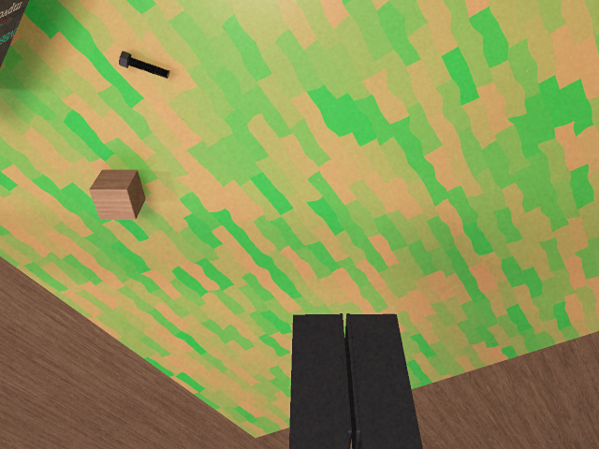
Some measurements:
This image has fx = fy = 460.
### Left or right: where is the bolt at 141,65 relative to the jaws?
Should be left.

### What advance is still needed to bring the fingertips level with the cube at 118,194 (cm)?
About 18.7 cm.

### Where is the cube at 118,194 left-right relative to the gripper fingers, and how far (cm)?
Estimate: 15.1 cm to the left.

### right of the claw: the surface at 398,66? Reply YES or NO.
YES

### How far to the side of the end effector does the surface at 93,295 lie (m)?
From here, 0.221 m to the left.

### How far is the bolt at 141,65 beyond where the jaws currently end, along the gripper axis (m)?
Estimated 0.209 m.

